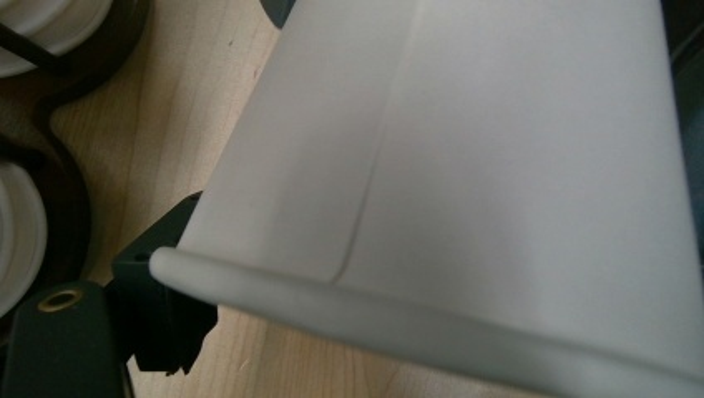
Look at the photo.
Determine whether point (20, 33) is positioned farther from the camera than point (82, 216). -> no
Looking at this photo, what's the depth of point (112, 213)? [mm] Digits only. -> 147
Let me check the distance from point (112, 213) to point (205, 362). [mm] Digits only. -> 72
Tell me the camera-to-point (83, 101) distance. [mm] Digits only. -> 149
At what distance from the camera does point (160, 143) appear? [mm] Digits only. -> 152
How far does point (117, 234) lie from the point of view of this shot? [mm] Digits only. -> 146
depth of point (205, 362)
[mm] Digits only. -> 145
